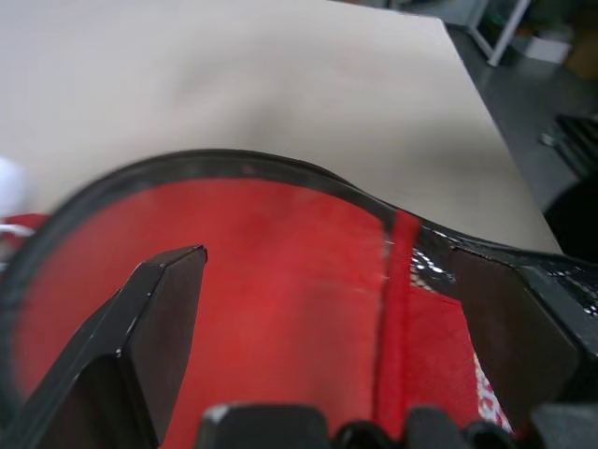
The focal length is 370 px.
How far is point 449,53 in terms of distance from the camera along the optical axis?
18.46 inches

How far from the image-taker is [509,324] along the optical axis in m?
0.075

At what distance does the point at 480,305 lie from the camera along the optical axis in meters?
0.087

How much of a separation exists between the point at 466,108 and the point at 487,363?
1.109 ft

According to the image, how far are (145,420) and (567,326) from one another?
0.247 ft

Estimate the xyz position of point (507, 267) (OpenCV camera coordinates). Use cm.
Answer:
(4.5, 0.9, 7.8)

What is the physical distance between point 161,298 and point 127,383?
0.052 ft

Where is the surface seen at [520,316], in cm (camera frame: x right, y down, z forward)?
(4.4, 1.8, 7.2)

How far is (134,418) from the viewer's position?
0.207 ft

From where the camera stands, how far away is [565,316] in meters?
0.064

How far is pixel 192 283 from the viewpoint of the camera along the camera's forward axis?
0.090m

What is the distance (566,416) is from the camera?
5.2 centimetres

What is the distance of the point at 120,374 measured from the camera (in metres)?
0.058

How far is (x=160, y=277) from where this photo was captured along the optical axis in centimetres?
7.3

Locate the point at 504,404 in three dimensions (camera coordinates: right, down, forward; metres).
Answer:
(0.043, 0.037, 0.076)

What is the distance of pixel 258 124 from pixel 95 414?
0.251 meters
